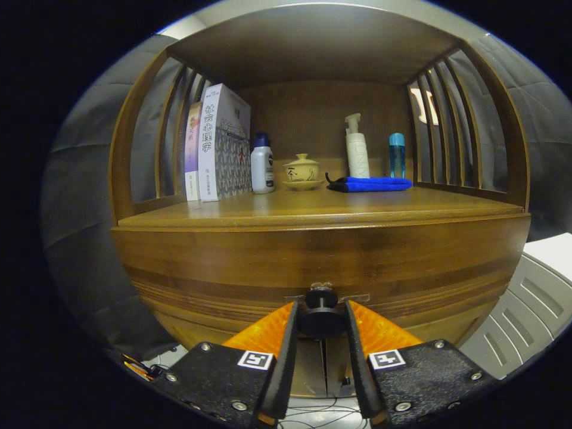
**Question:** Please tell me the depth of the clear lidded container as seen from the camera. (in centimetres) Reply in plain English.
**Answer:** The camera can't see the clear lidded container from here.

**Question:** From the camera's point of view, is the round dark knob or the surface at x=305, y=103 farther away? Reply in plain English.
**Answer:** I'd go with the surface at x=305, y=103.

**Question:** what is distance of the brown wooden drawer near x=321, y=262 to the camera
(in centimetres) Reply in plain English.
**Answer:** Approximately 15.4 centimeters.

